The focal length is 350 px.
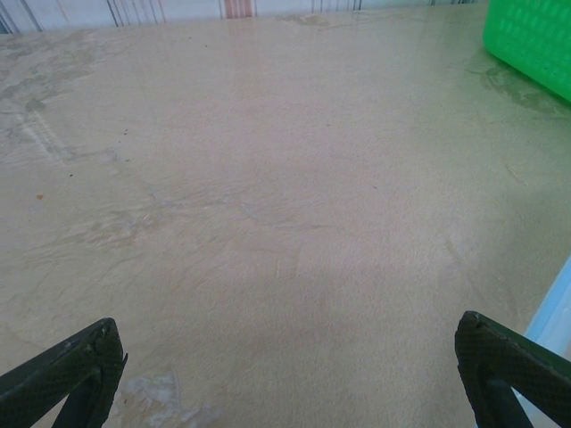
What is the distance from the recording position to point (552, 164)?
0.712ft

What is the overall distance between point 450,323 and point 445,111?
0.164 meters

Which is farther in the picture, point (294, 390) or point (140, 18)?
point (140, 18)

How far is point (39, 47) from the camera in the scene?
33.7cm

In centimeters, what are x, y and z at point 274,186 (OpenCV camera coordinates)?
(-0.5, -1.5, 21.3)

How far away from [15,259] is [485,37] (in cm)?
37.6

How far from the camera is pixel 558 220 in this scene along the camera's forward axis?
191 millimetres

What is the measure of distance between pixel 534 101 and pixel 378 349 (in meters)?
0.232

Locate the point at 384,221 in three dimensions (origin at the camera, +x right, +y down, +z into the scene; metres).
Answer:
(0.057, 0.005, 0.194)

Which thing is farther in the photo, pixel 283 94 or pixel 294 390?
pixel 283 94

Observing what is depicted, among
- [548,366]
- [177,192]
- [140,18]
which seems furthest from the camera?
[140,18]

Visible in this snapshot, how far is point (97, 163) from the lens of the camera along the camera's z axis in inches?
9.10

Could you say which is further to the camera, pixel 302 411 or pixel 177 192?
pixel 177 192

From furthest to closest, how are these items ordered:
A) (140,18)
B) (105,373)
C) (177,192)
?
1. (140,18)
2. (177,192)
3. (105,373)

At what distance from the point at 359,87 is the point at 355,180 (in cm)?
10.3

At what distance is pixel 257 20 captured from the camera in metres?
0.361

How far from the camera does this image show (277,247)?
0.186 metres

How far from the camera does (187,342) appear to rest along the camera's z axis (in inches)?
6.15

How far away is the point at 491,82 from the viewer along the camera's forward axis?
27.6 cm

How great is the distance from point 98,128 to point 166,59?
0.338 feet

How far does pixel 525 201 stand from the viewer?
199mm

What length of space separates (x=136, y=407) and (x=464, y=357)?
0.126 meters

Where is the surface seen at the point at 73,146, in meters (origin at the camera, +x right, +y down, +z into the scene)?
(-0.147, -0.046, 0.243)
